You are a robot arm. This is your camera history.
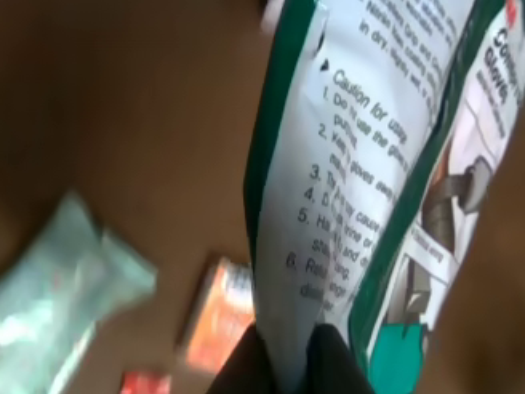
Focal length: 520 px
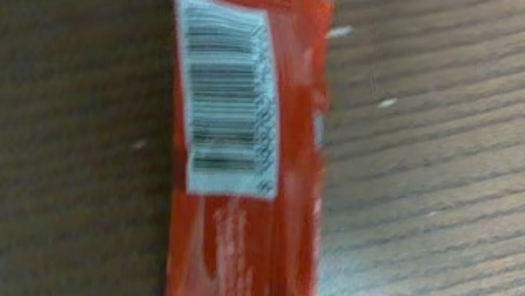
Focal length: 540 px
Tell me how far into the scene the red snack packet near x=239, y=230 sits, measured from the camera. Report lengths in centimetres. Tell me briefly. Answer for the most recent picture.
9.9 cm or so.
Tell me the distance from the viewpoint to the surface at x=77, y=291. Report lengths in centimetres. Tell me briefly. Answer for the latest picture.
10.5 cm.
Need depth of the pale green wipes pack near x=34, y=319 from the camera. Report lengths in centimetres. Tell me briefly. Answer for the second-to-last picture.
Roughly 35.2 cm from the viewpoint.
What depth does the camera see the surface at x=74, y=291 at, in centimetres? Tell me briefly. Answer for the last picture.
The depth is 10.5 cm.
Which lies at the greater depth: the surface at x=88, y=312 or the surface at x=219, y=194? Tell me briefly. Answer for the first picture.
The surface at x=219, y=194, by depth.
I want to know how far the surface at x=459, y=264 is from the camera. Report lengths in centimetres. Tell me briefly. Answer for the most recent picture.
Maybe 12.0 cm.
